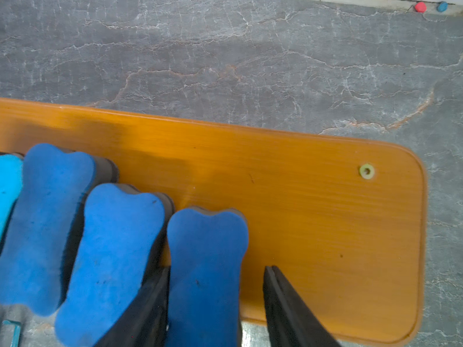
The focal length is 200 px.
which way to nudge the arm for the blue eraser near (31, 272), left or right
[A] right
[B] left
B
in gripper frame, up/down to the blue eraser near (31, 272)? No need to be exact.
1 centimetre up
